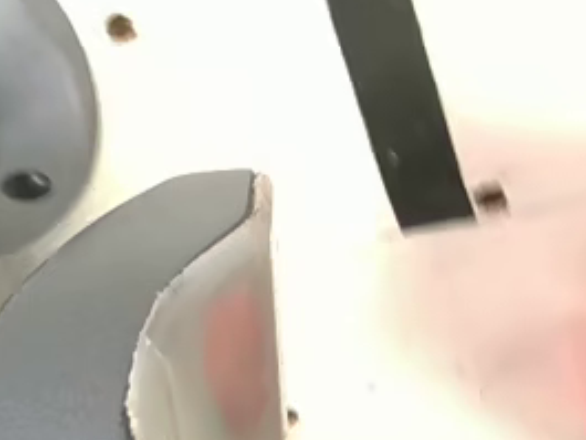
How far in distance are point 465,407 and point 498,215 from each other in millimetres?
69

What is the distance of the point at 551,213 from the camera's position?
222 millimetres

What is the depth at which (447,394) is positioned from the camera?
10.31 inches

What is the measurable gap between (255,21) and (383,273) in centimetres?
7.9

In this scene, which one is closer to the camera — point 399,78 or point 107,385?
point 107,385

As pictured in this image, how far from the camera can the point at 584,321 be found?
0.24 m

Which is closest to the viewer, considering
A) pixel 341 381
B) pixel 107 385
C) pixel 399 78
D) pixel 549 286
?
pixel 107 385

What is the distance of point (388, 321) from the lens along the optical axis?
0.826 ft

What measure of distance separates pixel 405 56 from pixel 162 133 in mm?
68

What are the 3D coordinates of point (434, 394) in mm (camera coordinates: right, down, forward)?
(43, 54, 263)

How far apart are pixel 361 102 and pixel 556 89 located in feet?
0.15

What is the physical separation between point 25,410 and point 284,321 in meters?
0.18

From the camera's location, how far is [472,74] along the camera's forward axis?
0.21m

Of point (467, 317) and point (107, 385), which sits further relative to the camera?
point (467, 317)

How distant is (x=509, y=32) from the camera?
20.0 cm

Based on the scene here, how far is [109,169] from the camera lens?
242 mm

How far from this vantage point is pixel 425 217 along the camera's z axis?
0.23 meters

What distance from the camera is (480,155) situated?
0.22m

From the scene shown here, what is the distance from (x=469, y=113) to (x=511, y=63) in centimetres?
1.6

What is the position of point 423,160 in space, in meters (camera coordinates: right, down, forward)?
(0.033, -0.015, 0.222)

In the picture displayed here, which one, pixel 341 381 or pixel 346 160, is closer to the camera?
pixel 346 160

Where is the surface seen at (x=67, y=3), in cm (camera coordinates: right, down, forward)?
(-5.7, -5.4, 21.8)

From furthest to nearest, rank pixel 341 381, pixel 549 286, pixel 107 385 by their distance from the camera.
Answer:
pixel 341 381, pixel 549 286, pixel 107 385
